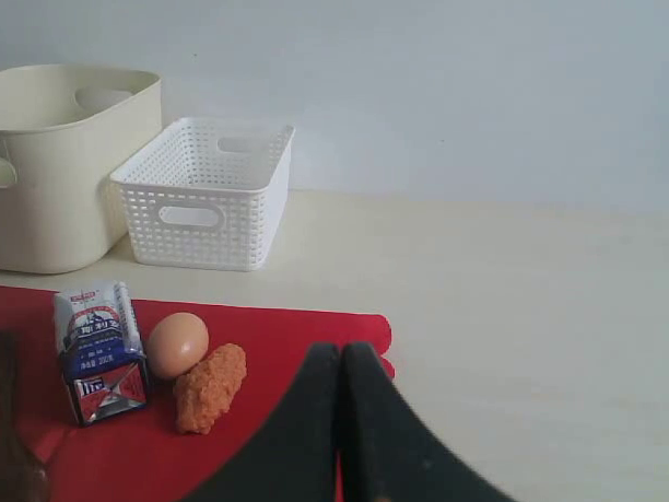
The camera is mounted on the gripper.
Behind the point at (471,443), at a greater camera distance, sits the point at (300,100), by twenty-eight centimetres.
